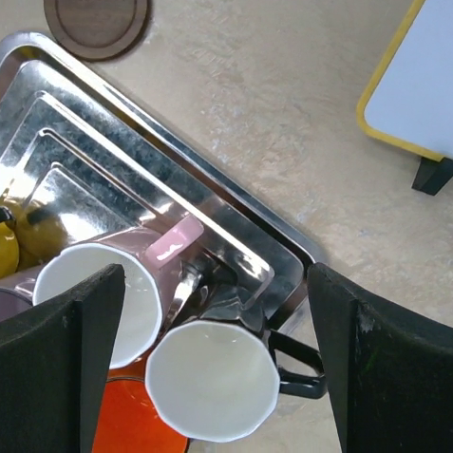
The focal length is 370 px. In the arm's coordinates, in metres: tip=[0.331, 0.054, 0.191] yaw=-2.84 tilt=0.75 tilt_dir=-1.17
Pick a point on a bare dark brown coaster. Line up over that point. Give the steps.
Bare dark brown coaster: pixel (96, 28)
Where the gripper would land: (237, 217)
Offset right in the picture ≈ -0.117 m
Offset up in the picture ≈ 0.159 m
Picture right, in the arm's axes = (cos(yaw), sin(yaw)) = (cos(-2.84), sin(-2.84)) = (-0.955, -0.297)
Picture up, in the arm's axes = (-sin(yaw), cos(yaw)) = (0.297, -0.955)
Move = offset right * picture right + offset up * picture up = -0.117 * (-0.955, -0.297) + 0.159 * (0.297, -0.955) = (0.159, -0.117) m
New position = tip + move = (0.331, 0.054) + (0.159, -0.117) = (0.490, -0.063) m
Distance to move = sqrt(0.159^2 + (-0.117)^2) = 0.197 m
Already lined up (within 0.02 m)? 0.197 >= 0.02, so no
